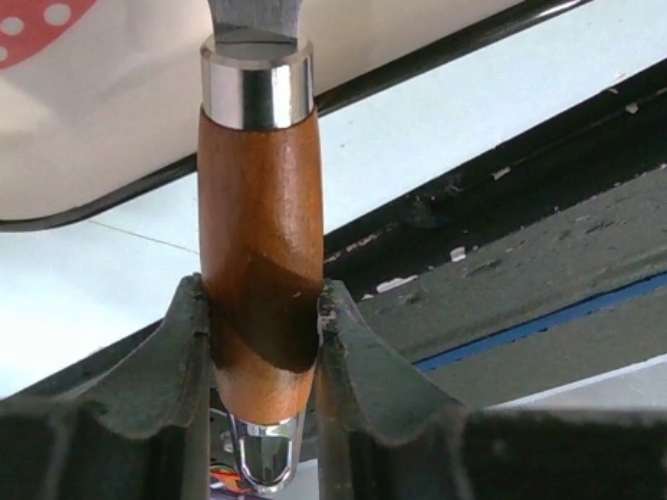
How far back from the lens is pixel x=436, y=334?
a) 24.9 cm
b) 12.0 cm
a
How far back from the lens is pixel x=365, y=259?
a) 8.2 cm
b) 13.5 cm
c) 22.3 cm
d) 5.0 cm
c
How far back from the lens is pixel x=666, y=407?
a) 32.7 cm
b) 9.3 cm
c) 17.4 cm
a
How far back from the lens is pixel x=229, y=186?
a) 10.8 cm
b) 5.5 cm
a
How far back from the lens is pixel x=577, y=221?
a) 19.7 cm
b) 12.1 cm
a
